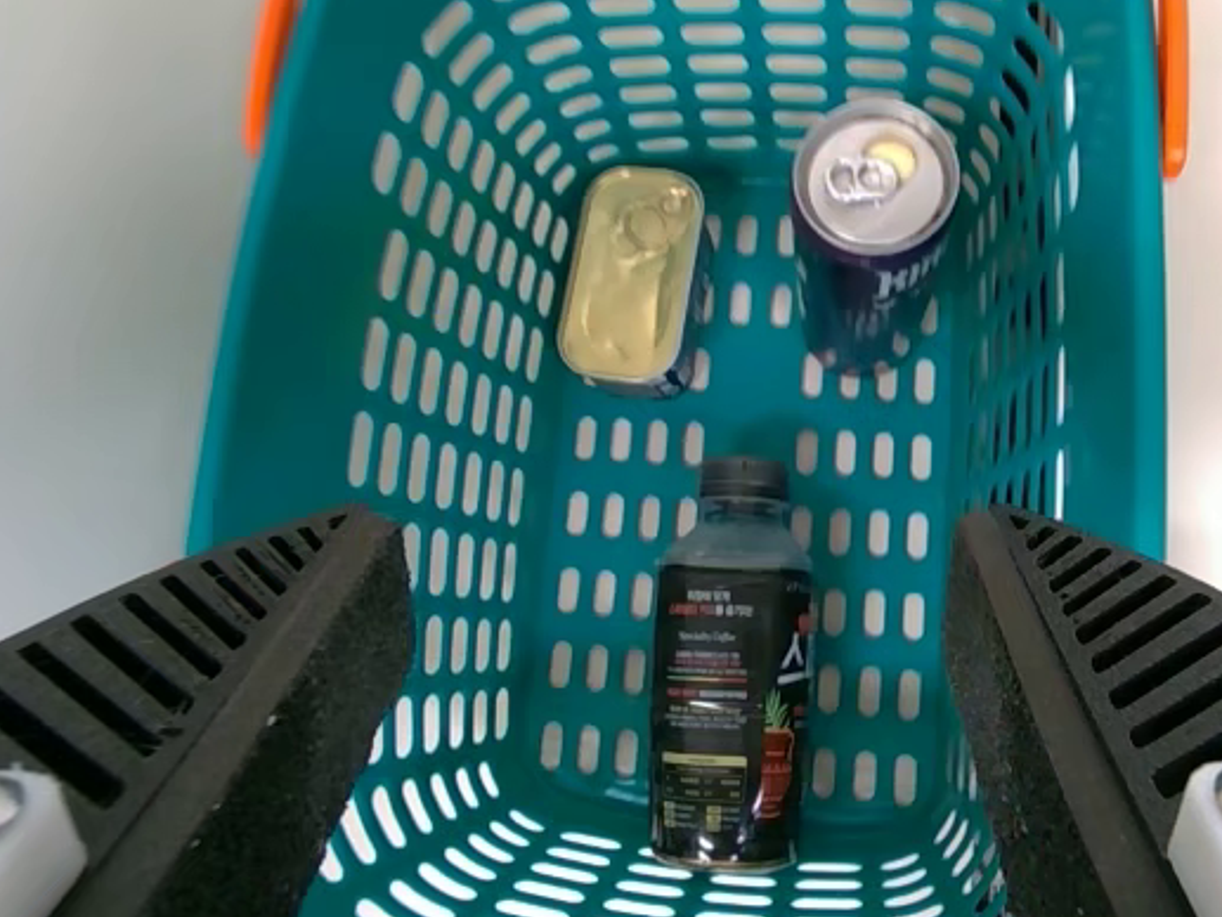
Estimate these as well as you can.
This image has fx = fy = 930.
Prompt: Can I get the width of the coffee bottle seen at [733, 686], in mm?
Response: Somewhere near 60 millimetres.

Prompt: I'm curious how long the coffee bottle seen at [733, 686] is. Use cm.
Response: About 16.2 centimetres, I think.

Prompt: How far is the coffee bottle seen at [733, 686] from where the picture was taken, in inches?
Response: Close to 14.2 inches.

